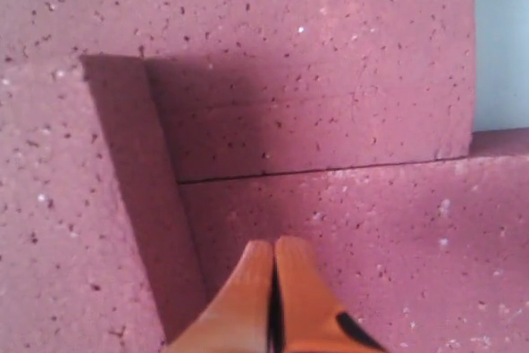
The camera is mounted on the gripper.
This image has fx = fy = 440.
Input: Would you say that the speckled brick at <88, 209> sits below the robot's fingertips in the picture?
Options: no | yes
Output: no
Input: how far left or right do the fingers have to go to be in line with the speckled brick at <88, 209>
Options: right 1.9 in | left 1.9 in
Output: left 1.9 in
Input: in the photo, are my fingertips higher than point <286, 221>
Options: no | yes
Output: no
